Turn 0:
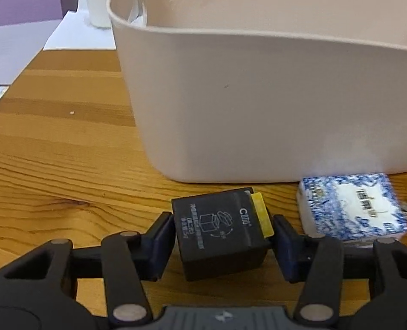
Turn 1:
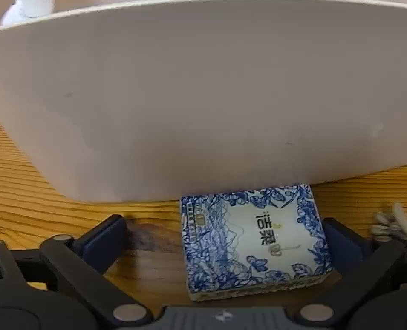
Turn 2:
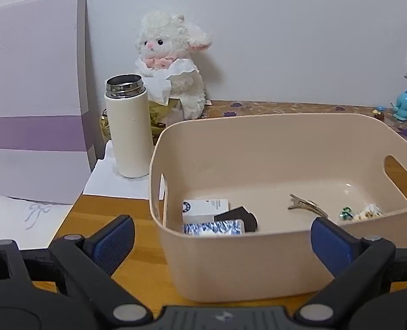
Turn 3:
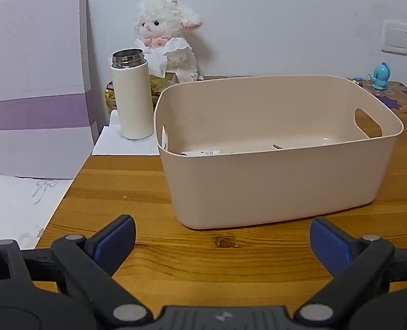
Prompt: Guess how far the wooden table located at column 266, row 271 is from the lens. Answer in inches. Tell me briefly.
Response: 12.9 inches, roughly.

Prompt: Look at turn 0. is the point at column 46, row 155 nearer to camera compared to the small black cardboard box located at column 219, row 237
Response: No.

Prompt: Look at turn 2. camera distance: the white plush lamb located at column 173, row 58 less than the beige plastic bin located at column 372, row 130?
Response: No.

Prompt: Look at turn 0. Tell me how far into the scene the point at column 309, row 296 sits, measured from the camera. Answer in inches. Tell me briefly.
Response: Looks like 2.7 inches.

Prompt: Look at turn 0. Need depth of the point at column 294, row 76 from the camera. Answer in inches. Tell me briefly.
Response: Approximately 5.0 inches.

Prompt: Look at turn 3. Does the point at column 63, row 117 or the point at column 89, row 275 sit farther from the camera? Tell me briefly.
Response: It's the point at column 63, row 117.

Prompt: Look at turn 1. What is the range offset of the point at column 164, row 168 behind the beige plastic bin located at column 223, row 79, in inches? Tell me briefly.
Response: I'd say 1.6 inches.

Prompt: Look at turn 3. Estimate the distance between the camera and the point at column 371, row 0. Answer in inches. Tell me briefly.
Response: Roughly 25.9 inches.

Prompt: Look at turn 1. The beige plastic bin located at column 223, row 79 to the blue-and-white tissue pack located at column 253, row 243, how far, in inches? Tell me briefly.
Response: Straight line: 2.9 inches.

